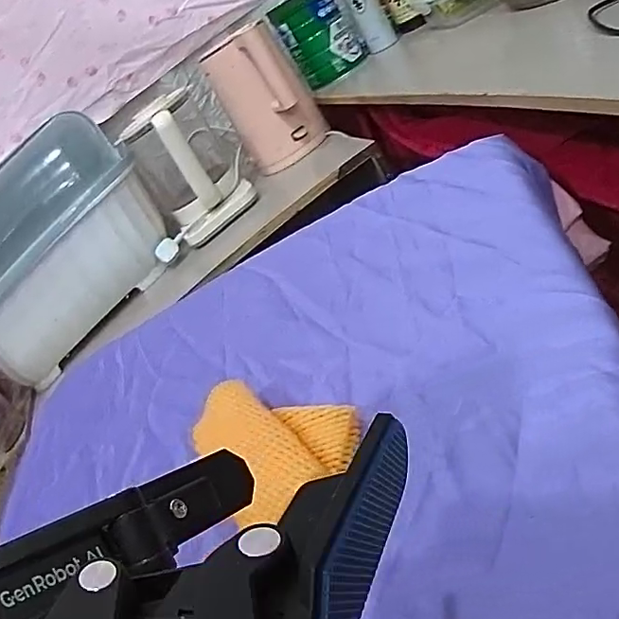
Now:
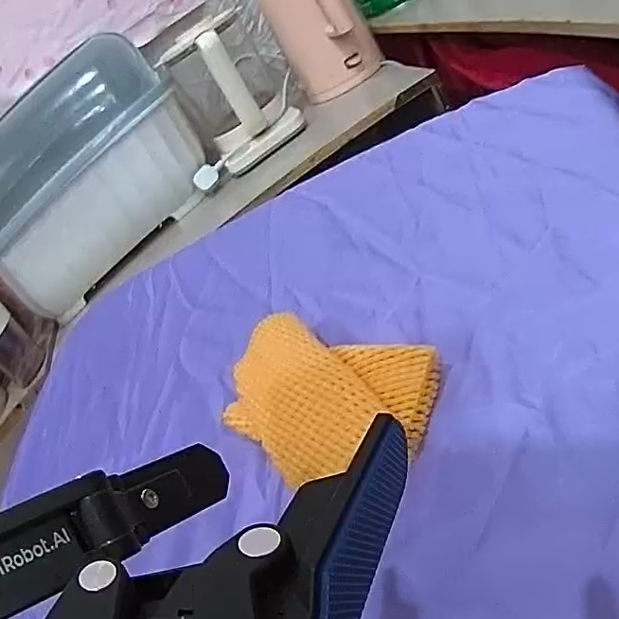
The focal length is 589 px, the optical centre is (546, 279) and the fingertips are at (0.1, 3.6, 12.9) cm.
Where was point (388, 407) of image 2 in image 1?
[318, 459]
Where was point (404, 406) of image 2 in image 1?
[332, 457]
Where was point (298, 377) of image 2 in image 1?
[247, 436]
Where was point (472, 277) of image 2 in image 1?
[392, 344]
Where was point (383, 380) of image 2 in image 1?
[315, 437]
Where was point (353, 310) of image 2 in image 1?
[294, 376]
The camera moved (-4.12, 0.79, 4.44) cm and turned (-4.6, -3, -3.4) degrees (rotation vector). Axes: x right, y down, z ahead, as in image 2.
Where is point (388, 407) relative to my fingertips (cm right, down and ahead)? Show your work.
In image 1: (318, 459)
Lens distortion: too large to triangulate
Estimated depth ≈ 26.5 cm
Right of the camera ≈ -7.4 cm
Down from the camera ≈ 6.0 cm
From the fingertips = (right, down, depth) - fingertips = (-7.4, 6.0, 26.5) - (0.1, 3.6, 12.9) = (-7.5, 2.4, 13.6) cm
Between the fingers? no
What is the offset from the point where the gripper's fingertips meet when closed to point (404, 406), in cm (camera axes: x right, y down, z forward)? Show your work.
In image 1: (332, 457)
Lens distortion: too large to triangulate
Estimated depth ≈ 27.4 cm
Right of the camera ≈ -6.9 cm
Down from the camera ≈ 6.1 cm
From the fingertips = (right, down, depth) - fingertips = (-6.9, 6.1, 27.4) - (0.1, 3.6, 12.9) = (-7.0, 2.5, 14.5) cm
Between the fingers? no
